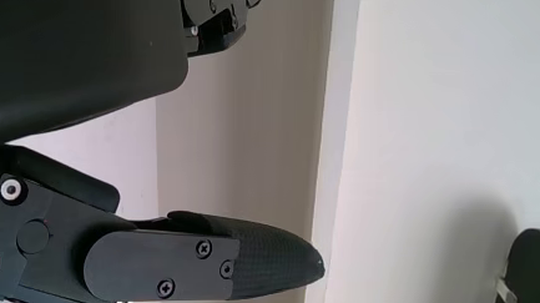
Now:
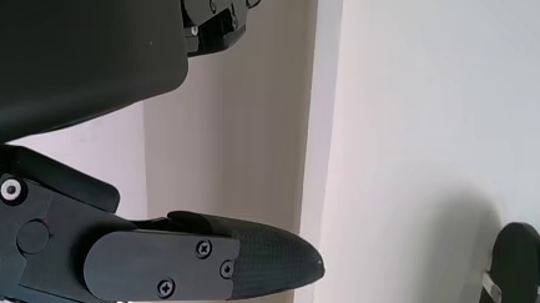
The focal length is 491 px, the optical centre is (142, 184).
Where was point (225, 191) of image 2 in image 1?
[235, 192]
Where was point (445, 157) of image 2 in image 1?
[462, 161]
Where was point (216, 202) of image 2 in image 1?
[229, 202]
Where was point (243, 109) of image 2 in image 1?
[256, 109]
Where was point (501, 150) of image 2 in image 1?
[520, 154]
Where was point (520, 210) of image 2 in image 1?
[537, 215]
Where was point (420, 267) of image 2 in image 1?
[434, 272]
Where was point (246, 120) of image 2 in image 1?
[258, 120]
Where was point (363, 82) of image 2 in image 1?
[379, 84]
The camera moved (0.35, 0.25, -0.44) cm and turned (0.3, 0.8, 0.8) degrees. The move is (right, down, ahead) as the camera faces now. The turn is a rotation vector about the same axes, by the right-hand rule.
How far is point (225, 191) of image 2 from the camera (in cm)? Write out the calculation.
Match in image 1: (235, 192)
Lens distortion: small
Without the rotation = (235, 192) rotated by (-0.3, -0.8, -0.8) degrees = (228, 193)
Parallax in x = 228 - 225 = 3 px, too small to triangulate
Depth ≈ 60.7 cm
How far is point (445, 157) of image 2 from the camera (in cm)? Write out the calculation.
Match in image 1: (462, 161)
Lens distortion: small
Without the rotation = (462, 161) rotated by (-0.3, -0.8, -0.8) degrees = (452, 159)
Parallax in x = 452 - 445 = 7 px, too small to triangulate
Depth ≈ 52.5 cm
